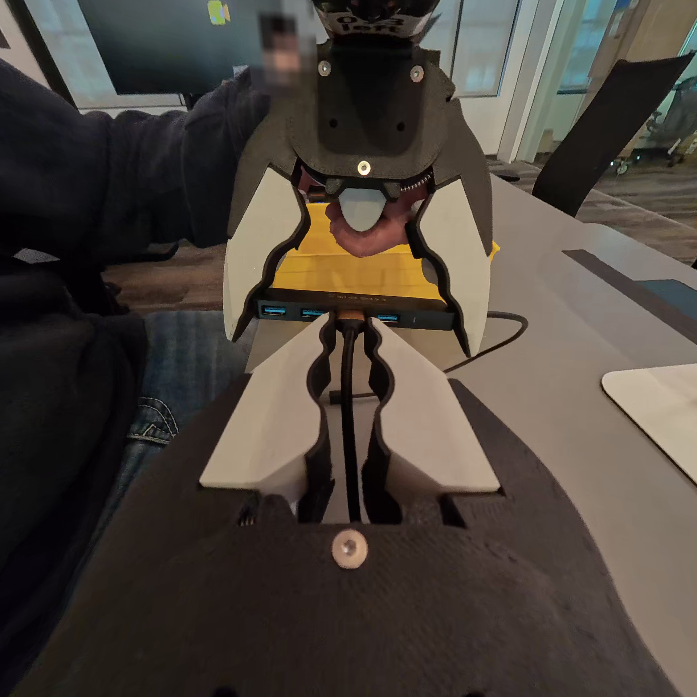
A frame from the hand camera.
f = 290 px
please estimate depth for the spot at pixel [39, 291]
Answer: 25.0 centimetres.
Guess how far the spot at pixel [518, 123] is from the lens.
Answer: 412.8 centimetres.
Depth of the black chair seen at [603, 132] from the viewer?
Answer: 97.2 centimetres.
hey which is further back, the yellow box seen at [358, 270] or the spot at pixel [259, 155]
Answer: The yellow box seen at [358, 270].
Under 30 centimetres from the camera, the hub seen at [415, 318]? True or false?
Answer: True.
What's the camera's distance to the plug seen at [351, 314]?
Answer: 14.1 centimetres.
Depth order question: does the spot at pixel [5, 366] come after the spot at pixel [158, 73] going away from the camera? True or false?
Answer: False.
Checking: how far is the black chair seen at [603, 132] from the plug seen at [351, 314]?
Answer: 137.7 centimetres.
